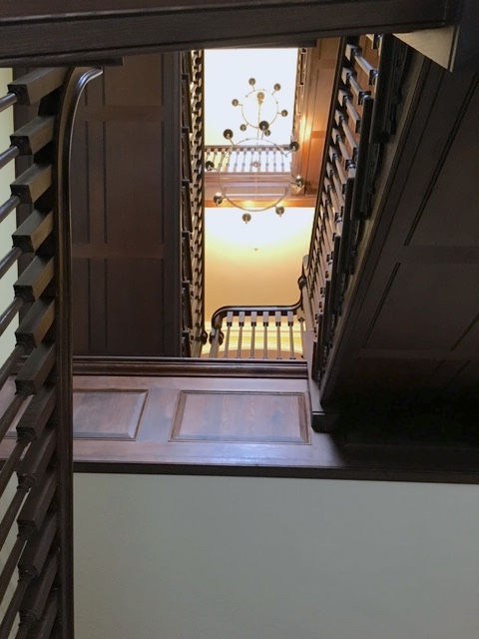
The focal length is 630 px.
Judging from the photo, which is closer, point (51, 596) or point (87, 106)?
point (51, 596)

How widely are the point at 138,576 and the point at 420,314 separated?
2117 millimetres

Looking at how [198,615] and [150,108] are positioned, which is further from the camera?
[150,108]

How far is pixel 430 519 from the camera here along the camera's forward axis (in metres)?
3.19

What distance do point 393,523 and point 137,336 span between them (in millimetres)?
2388

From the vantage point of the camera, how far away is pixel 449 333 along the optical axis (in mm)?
2418

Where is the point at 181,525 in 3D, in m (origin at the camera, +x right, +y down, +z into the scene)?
(-0.30, 1.07, 3.26)

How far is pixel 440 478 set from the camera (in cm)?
310

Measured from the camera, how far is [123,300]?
4.71 meters

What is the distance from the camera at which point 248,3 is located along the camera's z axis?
1012 millimetres

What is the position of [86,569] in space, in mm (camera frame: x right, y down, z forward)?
(-811, 1323, 3334)

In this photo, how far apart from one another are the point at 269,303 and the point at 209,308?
0.98 m

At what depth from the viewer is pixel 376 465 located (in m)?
3.11

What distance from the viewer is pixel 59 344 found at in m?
1.91

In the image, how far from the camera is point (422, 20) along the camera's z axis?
40.1 inches

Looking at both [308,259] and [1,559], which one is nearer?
[1,559]

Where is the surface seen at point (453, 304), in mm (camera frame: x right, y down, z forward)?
(738, -53, 2170)

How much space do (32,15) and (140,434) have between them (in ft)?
8.50

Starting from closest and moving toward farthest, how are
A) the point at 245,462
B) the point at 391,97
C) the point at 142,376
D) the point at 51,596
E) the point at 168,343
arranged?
the point at 391,97, the point at 51,596, the point at 245,462, the point at 142,376, the point at 168,343

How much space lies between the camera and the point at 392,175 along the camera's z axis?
5.08 ft

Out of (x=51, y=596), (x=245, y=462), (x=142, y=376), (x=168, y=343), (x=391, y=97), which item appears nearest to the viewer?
(x=391, y=97)

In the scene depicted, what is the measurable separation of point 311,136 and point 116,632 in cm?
495

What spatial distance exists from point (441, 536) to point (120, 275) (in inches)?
110
